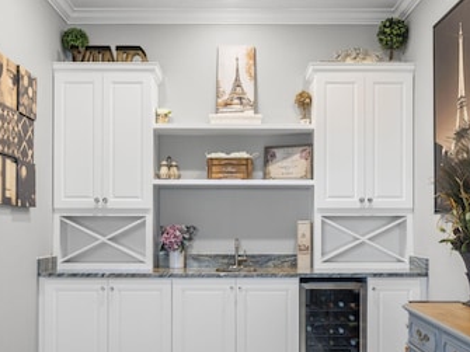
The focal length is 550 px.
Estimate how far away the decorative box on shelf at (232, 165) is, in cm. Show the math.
Endpoints: (206, 165), (253, 165)
Physical size: about 36.3 cm
Size in pixels = 253 - 206 = 47 px
Distance from the camera = focal length * physical size / size in pixels = 550 * 36.3 / 47 = 424.8 cm
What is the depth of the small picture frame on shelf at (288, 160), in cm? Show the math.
Endpoints: (263, 162), (312, 162)
Physical size: about 38.8 cm
Size in pixels = 312 - 263 = 49 px
Distance from the camera = focal length * physical size / size in pixels = 550 * 38.8 / 49 = 435.5 cm
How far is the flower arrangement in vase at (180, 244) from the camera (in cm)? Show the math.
Endpoints: (178, 224), (178, 270)
Physical size: about 35.9 cm
Size in pixels = 270 - 224 = 46 px
Distance from the camera = focal length * physical size / size in pixels = 550 * 35.9 / 46 = 429.2 cm
